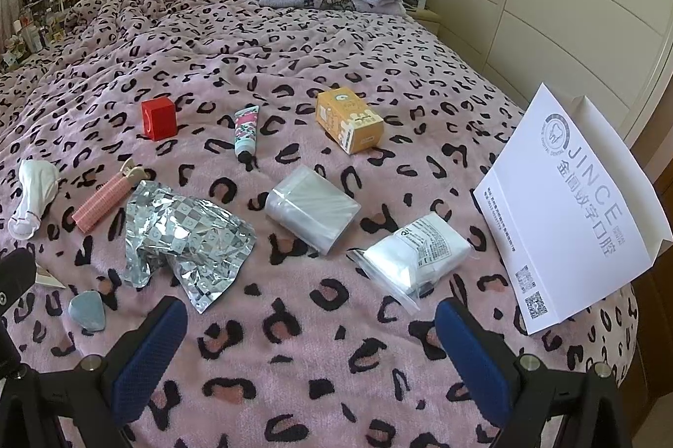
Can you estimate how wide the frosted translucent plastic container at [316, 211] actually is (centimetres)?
8 cm
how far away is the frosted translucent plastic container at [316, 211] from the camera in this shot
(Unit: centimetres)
29 cm
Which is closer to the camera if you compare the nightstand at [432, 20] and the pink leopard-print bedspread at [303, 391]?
the pink leopard-print bedspread
